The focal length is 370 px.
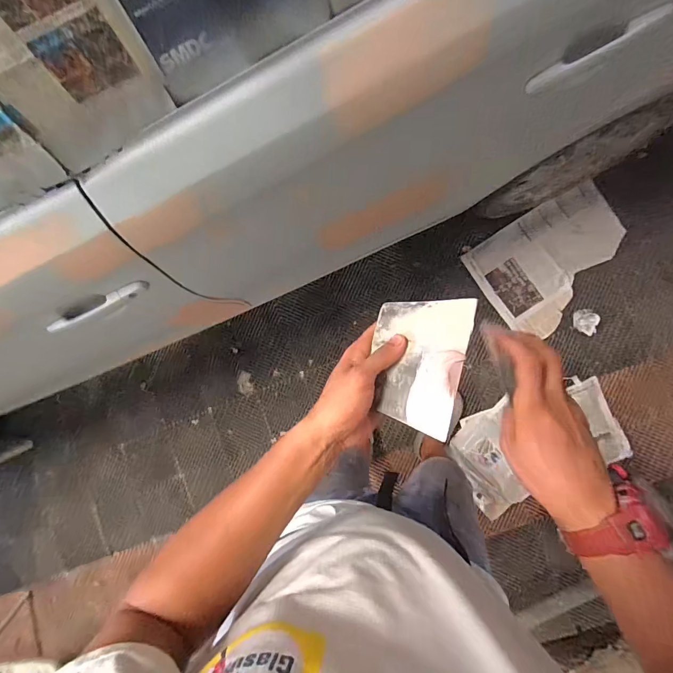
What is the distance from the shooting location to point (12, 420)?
1.342m

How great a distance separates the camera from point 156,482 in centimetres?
147.6

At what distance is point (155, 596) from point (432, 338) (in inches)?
13.87

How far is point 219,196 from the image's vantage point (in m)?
0.597

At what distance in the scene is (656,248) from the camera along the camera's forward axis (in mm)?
1259

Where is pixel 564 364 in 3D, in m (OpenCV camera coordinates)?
(0.834, 0.102, 1.337)

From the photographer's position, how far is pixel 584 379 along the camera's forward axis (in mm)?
1313

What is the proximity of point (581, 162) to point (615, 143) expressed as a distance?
0.092 m

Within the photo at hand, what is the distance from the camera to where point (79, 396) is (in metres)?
1.438

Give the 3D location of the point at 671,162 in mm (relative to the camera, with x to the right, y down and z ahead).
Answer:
(1086, -563, 1185)

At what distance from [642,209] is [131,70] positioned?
154.1 centimetres

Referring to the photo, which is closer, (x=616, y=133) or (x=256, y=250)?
(x=256, y=250)

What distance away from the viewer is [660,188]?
1.222 metres

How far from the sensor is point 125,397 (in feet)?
4.843

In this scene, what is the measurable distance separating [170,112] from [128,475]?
4.862 ft

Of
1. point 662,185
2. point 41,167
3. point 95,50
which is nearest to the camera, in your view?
point 95,50

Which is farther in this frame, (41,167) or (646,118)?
(646,118)

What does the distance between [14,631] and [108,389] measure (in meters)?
0.982

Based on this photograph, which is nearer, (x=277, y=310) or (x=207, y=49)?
(x=207, y=49)

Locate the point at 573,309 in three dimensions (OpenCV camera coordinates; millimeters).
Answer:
(851, -97, 1315)

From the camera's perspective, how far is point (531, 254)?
1.345 metres

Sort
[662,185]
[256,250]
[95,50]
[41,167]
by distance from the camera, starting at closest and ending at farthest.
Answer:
[95,50], [41,167], [256,250], [662,185]

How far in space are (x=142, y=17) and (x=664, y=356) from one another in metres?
1.678
